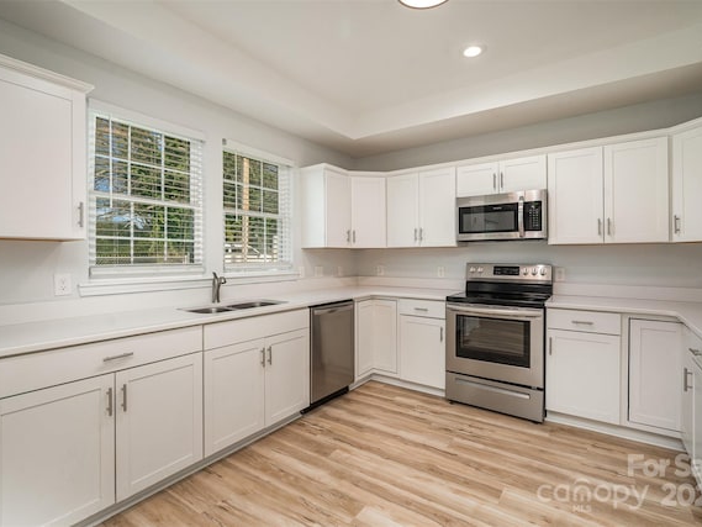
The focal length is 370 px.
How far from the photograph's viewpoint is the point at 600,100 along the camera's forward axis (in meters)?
2.90

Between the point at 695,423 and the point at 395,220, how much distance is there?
2805 mm

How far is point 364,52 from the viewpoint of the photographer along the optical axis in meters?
2.65

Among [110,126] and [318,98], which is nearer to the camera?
[110,126]

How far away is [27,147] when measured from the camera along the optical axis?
5.84 feet

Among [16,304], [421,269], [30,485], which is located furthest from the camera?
[421,269]

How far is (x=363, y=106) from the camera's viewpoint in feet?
11.9

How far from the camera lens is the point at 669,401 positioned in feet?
7.89

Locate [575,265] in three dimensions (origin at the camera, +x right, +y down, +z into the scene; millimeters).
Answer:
(2016, 23, 3225)

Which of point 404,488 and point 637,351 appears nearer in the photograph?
point 404,488

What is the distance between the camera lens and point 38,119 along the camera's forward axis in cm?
181

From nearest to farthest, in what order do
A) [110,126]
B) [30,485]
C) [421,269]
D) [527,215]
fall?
[30,485], [110,126], [527,215], [421,269]

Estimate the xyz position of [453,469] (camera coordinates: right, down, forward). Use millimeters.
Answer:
(639, 1282, 2257)

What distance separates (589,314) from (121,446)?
10.1 feet

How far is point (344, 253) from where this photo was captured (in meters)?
4.55

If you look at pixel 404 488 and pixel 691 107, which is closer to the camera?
pixel 404 488

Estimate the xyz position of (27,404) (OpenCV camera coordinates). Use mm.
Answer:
(-1362, 594, 1579)

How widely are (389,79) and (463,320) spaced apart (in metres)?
2.16

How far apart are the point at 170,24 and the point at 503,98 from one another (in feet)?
8.15

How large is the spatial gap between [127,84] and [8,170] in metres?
1.08

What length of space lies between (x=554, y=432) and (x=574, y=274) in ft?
4.49

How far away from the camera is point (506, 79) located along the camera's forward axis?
299 cm

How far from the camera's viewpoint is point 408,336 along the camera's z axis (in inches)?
140
